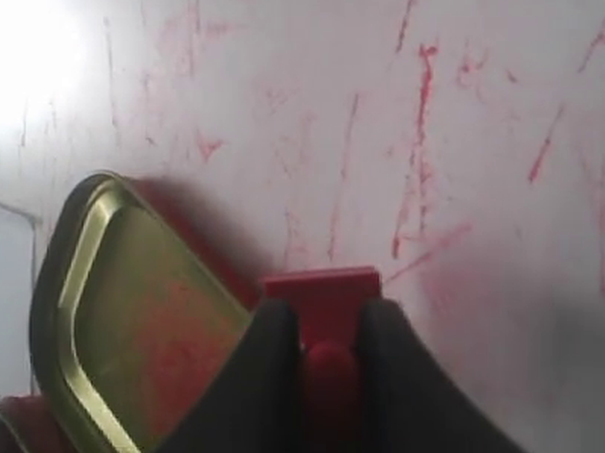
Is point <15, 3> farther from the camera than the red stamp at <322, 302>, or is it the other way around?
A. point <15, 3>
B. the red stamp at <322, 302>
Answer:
A
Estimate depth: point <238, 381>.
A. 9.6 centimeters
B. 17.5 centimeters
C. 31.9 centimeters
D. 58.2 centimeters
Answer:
A
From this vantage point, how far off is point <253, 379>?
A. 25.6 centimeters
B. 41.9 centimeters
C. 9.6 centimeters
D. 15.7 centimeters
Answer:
C
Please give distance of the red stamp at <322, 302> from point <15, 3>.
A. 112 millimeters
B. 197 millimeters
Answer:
B
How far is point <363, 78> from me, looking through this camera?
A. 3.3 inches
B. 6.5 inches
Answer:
B
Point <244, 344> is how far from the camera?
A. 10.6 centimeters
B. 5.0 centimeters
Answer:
A
